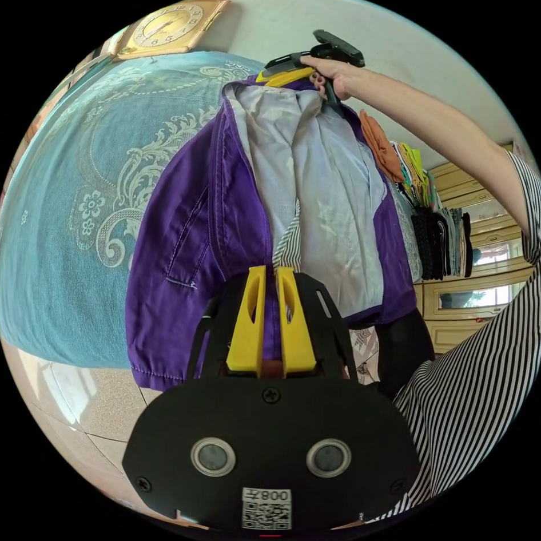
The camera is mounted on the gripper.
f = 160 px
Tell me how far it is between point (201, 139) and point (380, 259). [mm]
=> 492 mm
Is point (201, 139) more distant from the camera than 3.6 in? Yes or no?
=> yes
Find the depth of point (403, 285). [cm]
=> 42 cm
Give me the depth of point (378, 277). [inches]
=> 15 in
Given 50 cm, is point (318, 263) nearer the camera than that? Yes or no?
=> yes
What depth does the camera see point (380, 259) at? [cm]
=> 39 cm
